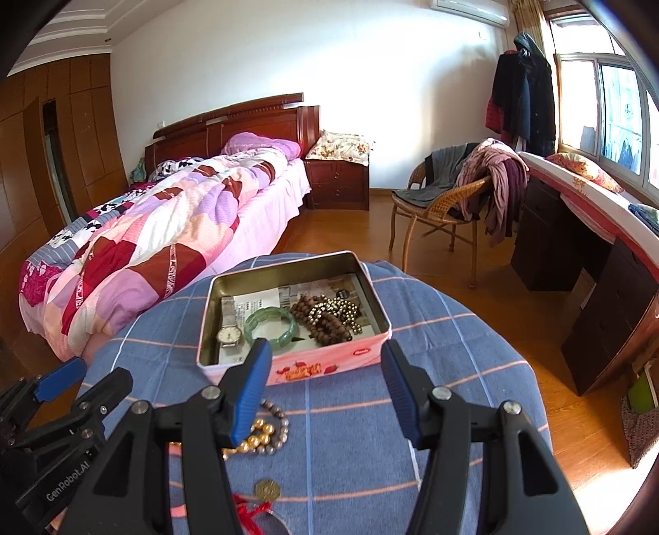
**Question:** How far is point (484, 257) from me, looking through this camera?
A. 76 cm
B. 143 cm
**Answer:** B. 143 cm

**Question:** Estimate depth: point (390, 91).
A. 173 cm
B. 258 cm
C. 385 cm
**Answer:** A. 173 cm

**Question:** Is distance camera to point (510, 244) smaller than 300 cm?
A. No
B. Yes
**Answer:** B. Yes

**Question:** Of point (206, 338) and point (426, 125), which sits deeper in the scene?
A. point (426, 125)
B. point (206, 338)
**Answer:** A. point (426, 125)

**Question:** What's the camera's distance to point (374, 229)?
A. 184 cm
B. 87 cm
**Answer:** A. 184 cm

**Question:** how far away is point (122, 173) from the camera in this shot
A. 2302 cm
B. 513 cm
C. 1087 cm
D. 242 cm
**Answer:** D. 242 cm

